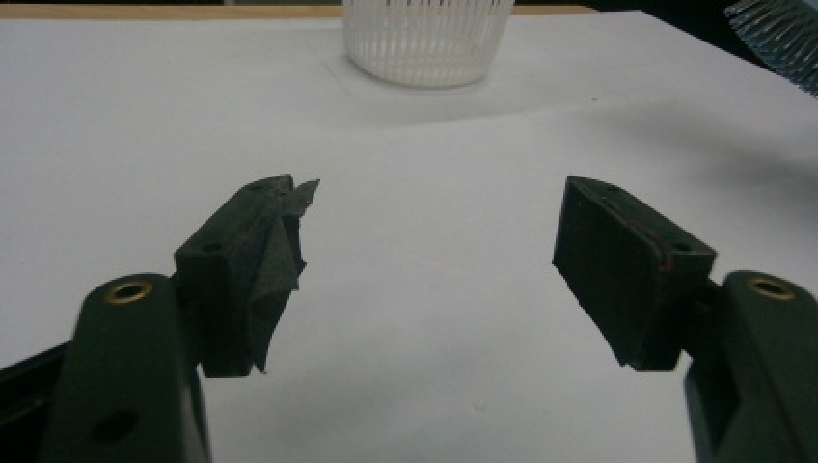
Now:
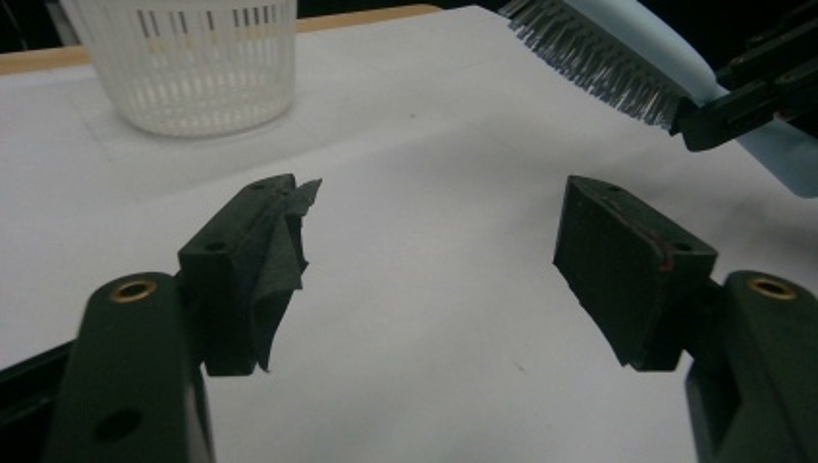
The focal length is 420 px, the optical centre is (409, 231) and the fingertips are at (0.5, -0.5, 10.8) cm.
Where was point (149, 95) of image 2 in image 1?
[373, 47]
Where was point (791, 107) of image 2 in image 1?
out of view
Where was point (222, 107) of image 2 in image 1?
[432, 66]
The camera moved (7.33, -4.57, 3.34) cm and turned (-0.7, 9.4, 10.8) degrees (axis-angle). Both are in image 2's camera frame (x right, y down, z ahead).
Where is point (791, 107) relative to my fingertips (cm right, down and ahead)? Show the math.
Same point in image 1: out of view, so can't triangulate
Depth by eye ≈ 20.8 cm
Right of the camera ≈ 19.1 cm
Down from the camera ≈ -6.2 cm
From the fingertips = (right, down, depth) - fingertips = (19.1, -6.2, 20.8) - (0.5, -0.5, 10.8) = (18.6, -5.7, 10.0) cm
Is that point where the fingertips would close? no
